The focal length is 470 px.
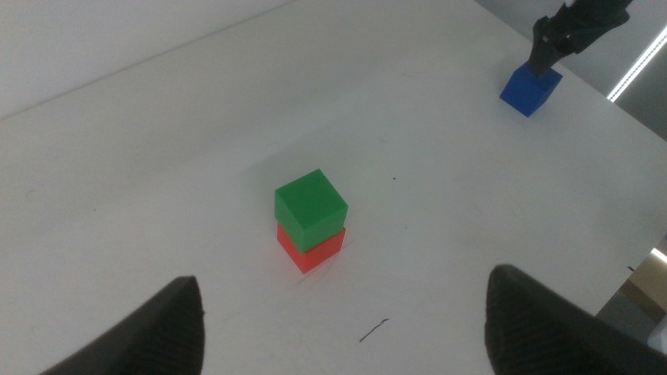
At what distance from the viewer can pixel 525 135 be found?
660 mm

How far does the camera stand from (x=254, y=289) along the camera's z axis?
1.615ft

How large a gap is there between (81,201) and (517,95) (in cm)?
57.8

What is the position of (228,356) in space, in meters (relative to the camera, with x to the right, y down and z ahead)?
(-0.099, 0.161, 0.452)

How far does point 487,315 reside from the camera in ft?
0.39

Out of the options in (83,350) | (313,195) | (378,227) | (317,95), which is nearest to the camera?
(83,350)

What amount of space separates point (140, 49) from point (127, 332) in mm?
622

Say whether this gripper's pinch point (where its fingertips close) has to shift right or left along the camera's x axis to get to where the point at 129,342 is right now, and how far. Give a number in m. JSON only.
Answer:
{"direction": "left", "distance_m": 0.041}

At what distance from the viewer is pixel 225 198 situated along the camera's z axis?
0.56 metres

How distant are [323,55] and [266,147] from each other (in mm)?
207

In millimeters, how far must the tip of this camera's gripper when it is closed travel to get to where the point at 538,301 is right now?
45

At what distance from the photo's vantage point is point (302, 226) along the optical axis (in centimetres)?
42.6

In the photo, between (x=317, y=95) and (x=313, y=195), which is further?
(x=317, y=95)

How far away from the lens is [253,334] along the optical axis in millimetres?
465

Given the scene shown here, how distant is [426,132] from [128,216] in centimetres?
40.1

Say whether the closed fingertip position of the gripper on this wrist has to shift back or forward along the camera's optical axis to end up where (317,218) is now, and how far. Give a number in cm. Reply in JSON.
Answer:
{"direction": "forward", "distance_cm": 31.2}

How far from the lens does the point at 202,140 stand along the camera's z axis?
611 mm

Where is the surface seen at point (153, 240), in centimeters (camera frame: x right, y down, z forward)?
(-19.7, 5.8, 52.1)

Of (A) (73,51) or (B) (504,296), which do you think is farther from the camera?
(A) (73,51)

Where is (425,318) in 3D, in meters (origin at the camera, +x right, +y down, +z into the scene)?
(0.096, 0.136, 0.493)

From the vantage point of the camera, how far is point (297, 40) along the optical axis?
749 millimetres

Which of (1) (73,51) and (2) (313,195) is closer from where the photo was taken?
(2) (313,195)

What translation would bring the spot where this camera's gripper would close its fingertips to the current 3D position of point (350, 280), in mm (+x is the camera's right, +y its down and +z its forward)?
(15, 70, 391)

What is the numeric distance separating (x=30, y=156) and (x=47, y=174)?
37mm

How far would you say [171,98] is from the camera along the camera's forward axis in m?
0.65

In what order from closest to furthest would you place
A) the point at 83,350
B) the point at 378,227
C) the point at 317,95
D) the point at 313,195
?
1. the point at 83,350
2. the point at 313,195
3. the point at 378,227
4. the point at 317,95

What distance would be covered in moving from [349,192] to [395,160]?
0.09 m
